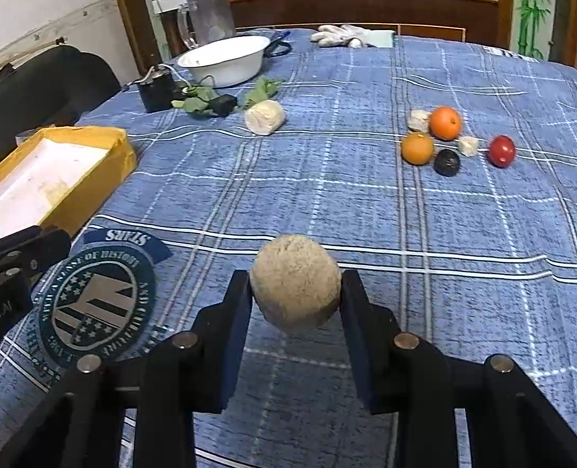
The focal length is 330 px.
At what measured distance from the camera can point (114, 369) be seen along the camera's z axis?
0.069 m

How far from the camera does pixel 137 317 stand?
21.0cm

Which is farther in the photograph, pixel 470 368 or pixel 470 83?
pixel 470 83

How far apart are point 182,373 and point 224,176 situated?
0.258 meters

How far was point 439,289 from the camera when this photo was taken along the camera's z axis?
193 mm

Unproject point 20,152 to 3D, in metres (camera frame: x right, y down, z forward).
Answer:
(-0.405, -0.108, 0.354)

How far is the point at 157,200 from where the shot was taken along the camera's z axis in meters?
0.295

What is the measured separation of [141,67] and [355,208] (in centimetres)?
147.7

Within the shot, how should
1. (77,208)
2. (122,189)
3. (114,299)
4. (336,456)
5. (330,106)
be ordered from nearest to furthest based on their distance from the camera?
(336,456) < (114,299) < (77,208) < (122,189) < (330,106)

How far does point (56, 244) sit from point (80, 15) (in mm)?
1593

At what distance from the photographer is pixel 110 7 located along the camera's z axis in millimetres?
1162

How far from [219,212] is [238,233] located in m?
0.034

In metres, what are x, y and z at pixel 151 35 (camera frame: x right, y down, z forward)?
(-0.659, -0.916, 1.225)

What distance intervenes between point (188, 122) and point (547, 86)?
549 mm

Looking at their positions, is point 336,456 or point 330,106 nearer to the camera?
point 336,456

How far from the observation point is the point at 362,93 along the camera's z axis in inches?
15.13

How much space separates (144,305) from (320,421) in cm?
14.4

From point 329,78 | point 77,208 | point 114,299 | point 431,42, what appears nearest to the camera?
point 114,299

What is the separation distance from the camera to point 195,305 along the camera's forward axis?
0.698 ft

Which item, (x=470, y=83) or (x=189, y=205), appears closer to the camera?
(x=189, y=205)

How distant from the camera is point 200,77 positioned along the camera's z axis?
0.430 meters

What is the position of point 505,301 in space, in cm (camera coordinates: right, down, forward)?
(14.1, 4.8, 17.6)

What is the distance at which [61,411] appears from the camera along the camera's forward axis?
0.165 ft
